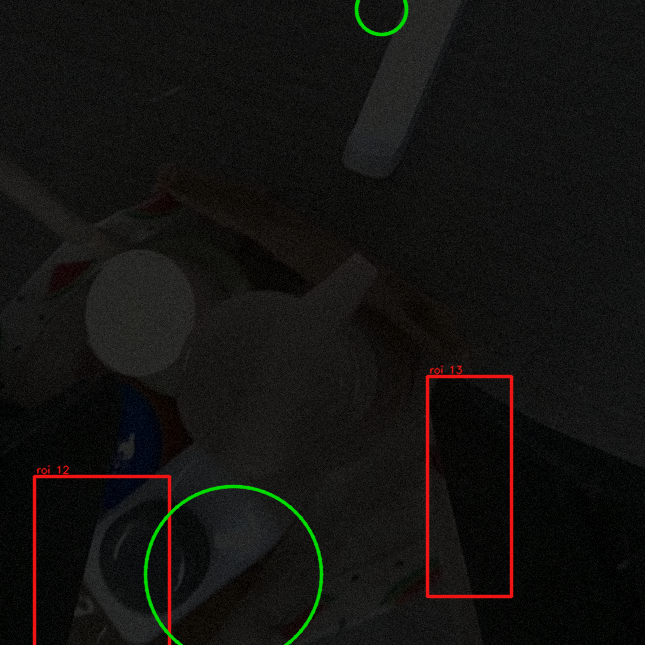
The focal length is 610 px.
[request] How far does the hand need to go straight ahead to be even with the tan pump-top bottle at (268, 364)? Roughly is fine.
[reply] 1 cm
